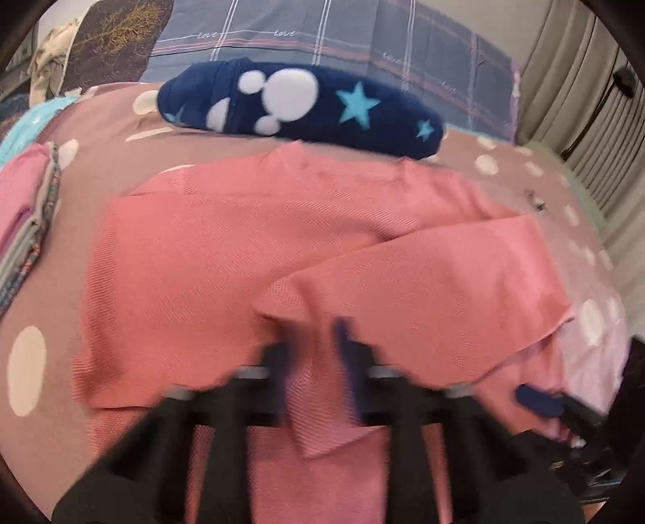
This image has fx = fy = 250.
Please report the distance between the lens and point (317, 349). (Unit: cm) 11.2 cm
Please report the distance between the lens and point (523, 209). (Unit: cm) 27.9 cm
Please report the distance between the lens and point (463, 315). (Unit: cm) 14.7 cm
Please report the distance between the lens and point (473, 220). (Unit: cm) 20.6 cm
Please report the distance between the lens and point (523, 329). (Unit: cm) 15.1 cm
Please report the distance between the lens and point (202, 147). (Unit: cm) 20.3 cm
